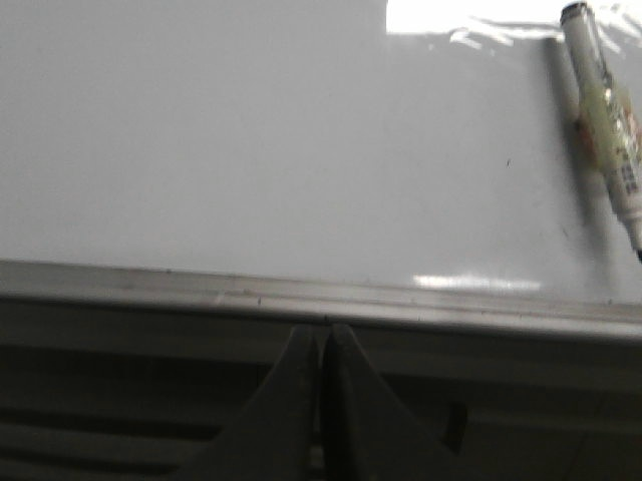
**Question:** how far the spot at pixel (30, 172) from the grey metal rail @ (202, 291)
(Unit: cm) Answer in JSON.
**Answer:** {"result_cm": 11.0}

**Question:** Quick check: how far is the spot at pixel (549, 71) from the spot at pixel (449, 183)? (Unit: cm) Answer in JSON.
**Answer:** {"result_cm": 8.0}

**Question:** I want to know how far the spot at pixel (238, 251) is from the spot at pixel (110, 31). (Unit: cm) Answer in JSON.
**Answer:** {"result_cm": 13.8}

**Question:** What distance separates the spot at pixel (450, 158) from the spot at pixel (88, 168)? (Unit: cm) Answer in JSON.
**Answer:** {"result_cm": 18.9}

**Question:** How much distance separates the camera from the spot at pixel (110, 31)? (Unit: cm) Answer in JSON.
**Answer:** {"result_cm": 26.9}

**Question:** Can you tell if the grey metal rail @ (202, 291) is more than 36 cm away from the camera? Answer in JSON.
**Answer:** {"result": false}

